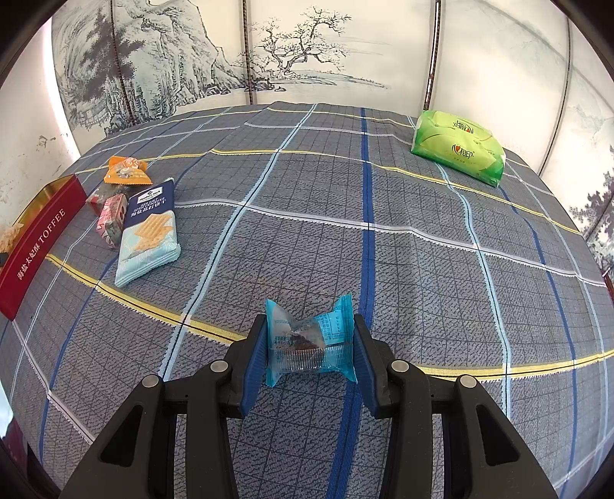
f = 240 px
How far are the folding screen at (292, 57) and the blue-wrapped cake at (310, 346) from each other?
roughly 67.9cm

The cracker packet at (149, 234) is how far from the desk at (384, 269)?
Approximately 17.9cm.

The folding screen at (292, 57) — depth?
Approximately 47.9cm.

